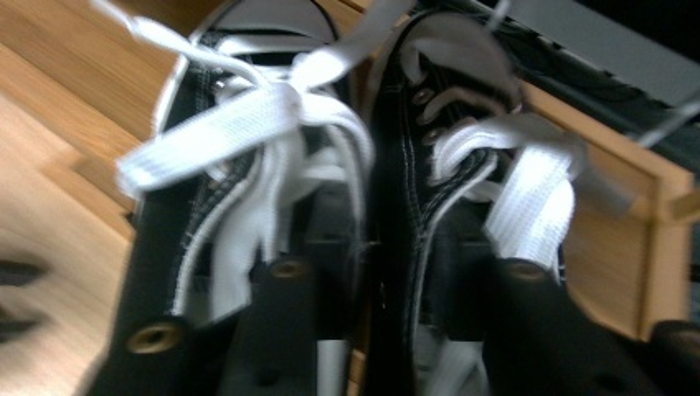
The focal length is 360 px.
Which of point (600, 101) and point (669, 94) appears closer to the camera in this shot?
point (669, 94)

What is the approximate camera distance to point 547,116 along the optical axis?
251 mm

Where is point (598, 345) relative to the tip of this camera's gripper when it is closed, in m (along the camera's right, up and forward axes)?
(0.028, -0.015, -0.060)

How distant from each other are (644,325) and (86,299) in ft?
1.297

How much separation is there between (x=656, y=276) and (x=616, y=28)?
1502mm

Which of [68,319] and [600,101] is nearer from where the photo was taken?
[68,319]

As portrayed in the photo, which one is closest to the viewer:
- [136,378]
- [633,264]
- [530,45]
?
[136,378]

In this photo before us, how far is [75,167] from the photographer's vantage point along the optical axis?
35.3 cm

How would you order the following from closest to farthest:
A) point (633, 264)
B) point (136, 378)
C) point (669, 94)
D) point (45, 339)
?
1. point (136, 378)
2. point (633, 264)
3. point (45, 339)
4. point (669, 94)

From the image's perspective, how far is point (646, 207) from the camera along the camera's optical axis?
0.226 metres

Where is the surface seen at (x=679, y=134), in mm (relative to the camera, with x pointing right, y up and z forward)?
(1319, 252, 1425)

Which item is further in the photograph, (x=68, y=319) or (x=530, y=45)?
(x=530, y=45)

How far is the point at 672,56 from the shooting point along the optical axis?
1279mm

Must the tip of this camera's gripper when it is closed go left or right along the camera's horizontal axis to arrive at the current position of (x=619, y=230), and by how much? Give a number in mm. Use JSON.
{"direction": "right", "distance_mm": 152}

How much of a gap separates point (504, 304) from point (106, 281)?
0.353 metres

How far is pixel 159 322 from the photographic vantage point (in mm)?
60

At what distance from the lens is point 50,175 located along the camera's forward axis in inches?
13.55

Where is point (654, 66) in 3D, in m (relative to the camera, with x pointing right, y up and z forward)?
(1.134, 0.486, 1.324)

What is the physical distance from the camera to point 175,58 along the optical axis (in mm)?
216

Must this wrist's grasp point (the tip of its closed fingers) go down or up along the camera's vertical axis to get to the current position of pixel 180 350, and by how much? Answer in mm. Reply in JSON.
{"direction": "down", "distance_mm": 17}

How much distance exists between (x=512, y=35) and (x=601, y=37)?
1.407 ft

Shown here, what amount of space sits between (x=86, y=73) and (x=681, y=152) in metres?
1.959

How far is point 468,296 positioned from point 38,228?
15.67 inches

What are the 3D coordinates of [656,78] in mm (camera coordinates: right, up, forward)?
(1160, 451, 1348)

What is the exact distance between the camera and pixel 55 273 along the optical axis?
1.020ft

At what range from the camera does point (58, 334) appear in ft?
0.947

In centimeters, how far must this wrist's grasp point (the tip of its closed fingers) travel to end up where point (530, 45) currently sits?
192.4
